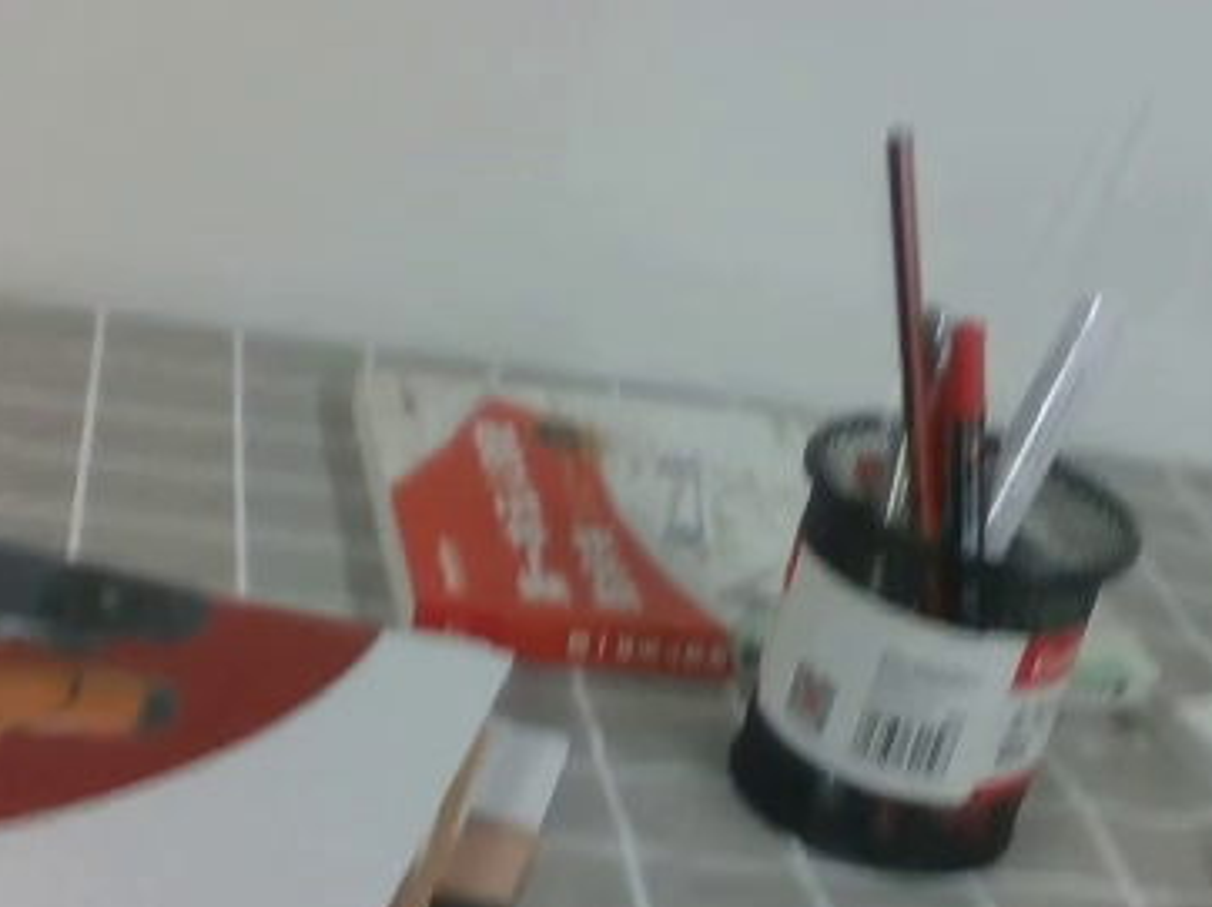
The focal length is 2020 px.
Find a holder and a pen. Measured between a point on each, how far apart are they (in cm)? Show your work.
Holder: at (919, 681), depth ~ 51.7 cm
Pen: at (905, 252), depth ~ 53.6 cm
Difference across the image ~ 11.3 cm
Depth difference = 53.6 - 51.7 = 1.9 cm
Distance = sqrt(difference across the image**2 + depth difference**2) = sqrt(11.3**2 + 1.9**2) = 11.5 cm
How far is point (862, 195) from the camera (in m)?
0.782
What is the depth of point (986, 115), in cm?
77.0
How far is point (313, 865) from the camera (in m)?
0.464
